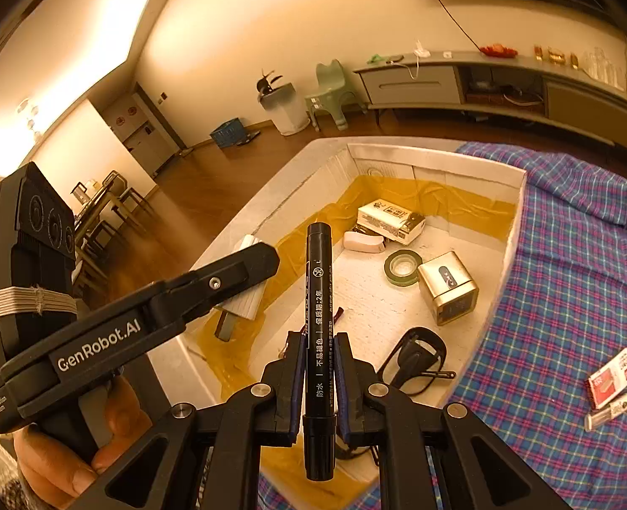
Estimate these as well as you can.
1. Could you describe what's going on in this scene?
A hand-held gripper labelled GenRobot.AI is holding a black pen-like marker upright over an open white box lined with brown tape. The box contains small items such as a roll of green tape, a shiny gold tin and a coiled black cable, and it sits beside a plaid cloth. Behind it is a room with a wooden floor, a long low cabinet and a small green chair.
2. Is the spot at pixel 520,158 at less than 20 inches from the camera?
yes
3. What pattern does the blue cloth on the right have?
A plaid check pattern
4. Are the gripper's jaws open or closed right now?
They are closed around a black marker.
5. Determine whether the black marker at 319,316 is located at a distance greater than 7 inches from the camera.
no
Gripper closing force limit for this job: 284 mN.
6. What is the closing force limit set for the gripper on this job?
284 mN
